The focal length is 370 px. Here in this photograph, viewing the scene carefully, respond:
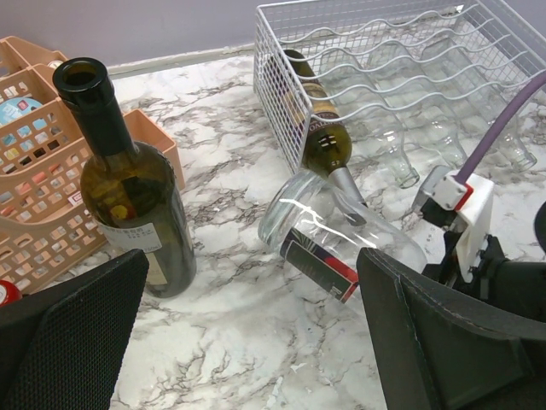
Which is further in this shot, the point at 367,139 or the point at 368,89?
the point at 368,89

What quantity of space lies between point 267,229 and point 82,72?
215 millimetres

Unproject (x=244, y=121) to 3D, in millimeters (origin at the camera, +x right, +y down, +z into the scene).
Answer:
(-46, -133, 592)

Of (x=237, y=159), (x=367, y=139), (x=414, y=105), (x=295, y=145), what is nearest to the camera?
(x=295, y=145)

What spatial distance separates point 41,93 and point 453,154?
0.63 m

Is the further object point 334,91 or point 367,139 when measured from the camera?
point 334,91

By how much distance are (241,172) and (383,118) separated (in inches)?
10.33

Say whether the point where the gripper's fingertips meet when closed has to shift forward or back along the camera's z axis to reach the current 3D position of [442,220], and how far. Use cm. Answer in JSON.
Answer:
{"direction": "forward", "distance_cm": 11.8}

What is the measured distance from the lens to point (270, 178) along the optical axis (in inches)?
21.06

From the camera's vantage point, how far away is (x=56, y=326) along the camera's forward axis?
0.08 metres

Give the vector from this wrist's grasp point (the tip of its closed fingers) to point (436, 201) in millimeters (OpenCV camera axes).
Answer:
(125, -23, 115)

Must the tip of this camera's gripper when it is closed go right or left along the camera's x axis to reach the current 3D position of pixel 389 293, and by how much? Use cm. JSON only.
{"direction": "right", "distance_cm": 4.5}

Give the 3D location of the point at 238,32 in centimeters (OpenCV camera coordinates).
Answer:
(-6.4, -32.0, 68.7)

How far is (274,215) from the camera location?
14.29 inches

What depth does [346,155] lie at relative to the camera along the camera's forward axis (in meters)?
0.50

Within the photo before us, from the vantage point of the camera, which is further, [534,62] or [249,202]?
[534,62]

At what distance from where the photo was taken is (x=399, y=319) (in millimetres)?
105

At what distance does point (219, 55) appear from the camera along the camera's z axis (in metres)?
0.68

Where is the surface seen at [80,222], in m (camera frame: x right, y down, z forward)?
(-0.215, 0.020, 0.409)

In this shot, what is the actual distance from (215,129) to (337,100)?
21.3cm

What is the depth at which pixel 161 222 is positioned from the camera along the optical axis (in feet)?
0.98

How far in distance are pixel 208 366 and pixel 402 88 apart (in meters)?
0.55

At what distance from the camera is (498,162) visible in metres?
0.58

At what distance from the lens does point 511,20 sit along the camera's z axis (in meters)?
0.75

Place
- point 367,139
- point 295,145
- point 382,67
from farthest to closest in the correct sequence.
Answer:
point 382,67 → point 367,139 → point 295,145

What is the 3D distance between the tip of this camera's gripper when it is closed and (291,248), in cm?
21.2

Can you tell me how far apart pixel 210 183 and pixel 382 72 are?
0.39 metres
